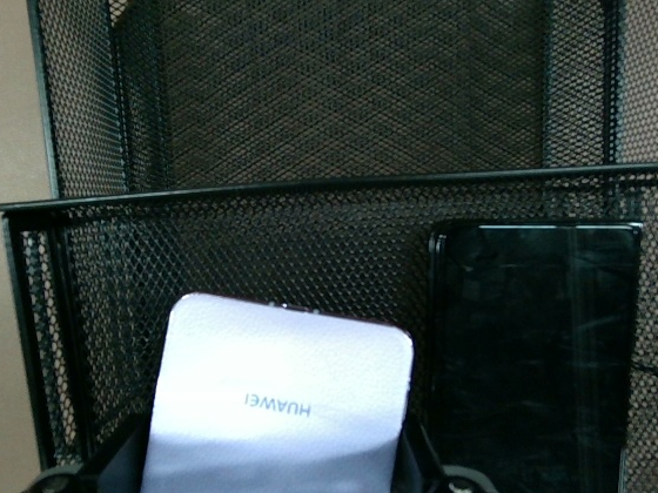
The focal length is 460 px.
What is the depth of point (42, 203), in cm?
13.8
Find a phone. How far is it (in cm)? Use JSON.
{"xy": [534, 301], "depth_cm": 15.5}
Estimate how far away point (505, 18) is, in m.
0.274
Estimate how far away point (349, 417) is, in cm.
13.0
